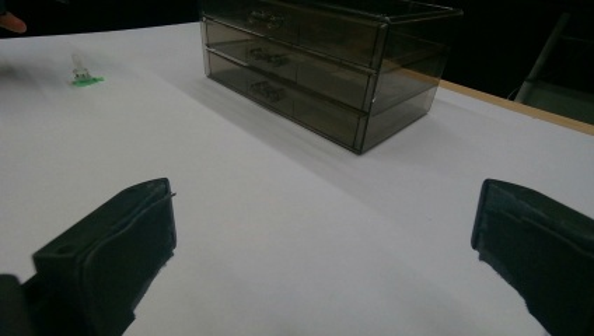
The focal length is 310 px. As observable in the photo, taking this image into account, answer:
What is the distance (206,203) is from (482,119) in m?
0.299

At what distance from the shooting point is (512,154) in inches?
10.54

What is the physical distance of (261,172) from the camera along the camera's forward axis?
0.225m

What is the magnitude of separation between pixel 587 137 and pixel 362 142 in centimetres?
25.0

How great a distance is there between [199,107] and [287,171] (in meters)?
0.138

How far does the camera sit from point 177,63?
1.350 ft

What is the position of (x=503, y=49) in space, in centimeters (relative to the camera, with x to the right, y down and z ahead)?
(97.2, -55.8, 141.1)

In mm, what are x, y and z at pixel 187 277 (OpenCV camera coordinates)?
(-54, 54, 151)

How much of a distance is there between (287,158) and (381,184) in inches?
2.92

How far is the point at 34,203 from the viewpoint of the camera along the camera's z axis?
0.615ft

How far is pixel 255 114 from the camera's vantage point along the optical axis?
30.3cm

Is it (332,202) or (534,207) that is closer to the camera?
(534,207)

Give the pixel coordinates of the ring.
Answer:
(83, 72)

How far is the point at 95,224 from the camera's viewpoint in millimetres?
63

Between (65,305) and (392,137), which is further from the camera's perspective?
(392,137)

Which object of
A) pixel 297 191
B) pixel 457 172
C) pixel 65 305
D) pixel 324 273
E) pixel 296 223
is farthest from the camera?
pixel 457 172

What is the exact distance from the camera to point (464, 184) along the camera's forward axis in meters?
0.226

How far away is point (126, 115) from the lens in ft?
0.940
